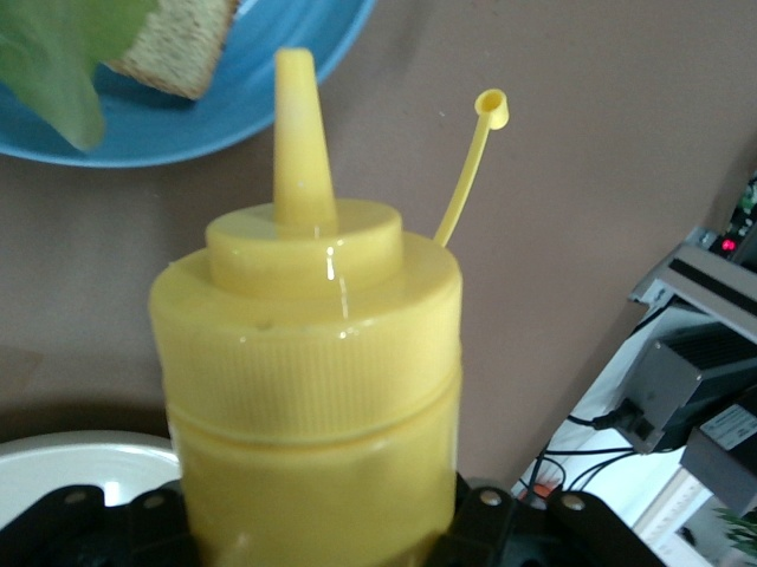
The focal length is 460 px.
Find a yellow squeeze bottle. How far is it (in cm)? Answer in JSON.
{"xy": [309, 330], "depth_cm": 6.6}
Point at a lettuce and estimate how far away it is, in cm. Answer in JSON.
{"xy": [53, 40], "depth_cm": 13.3}
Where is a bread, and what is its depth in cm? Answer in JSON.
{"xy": [174, 53], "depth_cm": 15.7}
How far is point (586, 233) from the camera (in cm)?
34.0
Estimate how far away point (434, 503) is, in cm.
9.1
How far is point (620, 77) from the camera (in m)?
0.274
